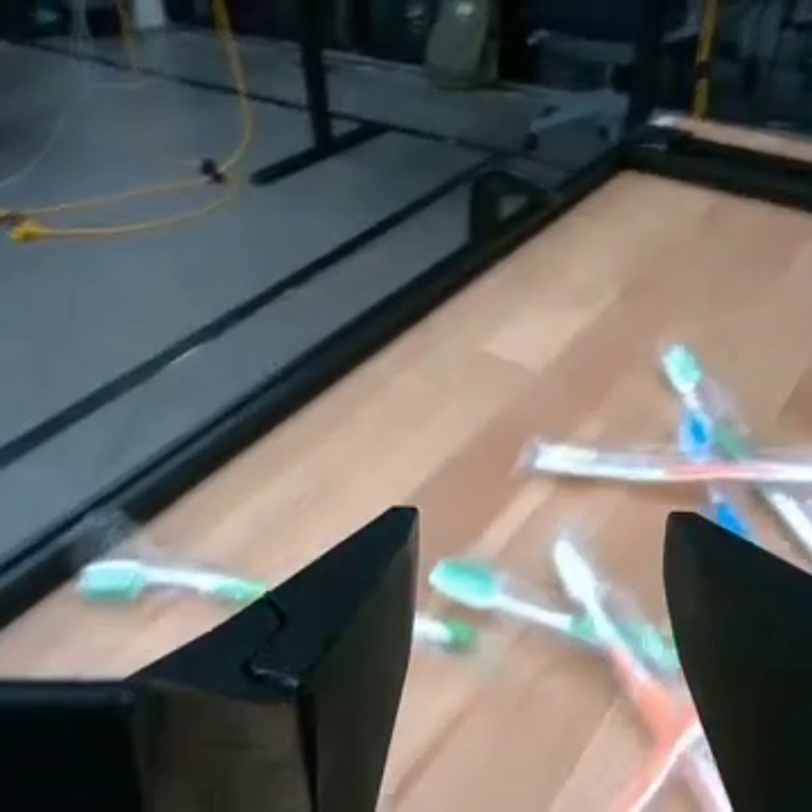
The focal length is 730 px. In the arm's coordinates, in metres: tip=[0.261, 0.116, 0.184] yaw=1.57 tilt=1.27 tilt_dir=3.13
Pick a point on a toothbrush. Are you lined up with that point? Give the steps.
Toothbrush: pixel (468, 578)
Where the gripper would land if lowered vertically: below the image
Gap right in the image ≈ -0.008 m
Gap up in the image ≈ 0.152 m
Image right, in the arm's axes = (cos(yaw), sin(yaw)) = (cos(1.57), sin(1.57)) = (0.001, 1.000)
Image up, in the arm's axes = (-sin(yaw), cos(yaw)) = (-1.000, 0.001)
Move = gap right × image right + gap up × image up = -0.008 × (0.001, 1.000) + 0.152 × (-1.000, 0.001) = (-0.152, -0.008) m
Target = tip + move = (0.261, 0.116) + (-0.152, -0.008) = (0.109, 0.108) m
Distance to move = √((-0.152)² + (-0.008)²) = 0.152 m
Lined up (within 0.02 m)? 0.152 ≥ 0.02, so no
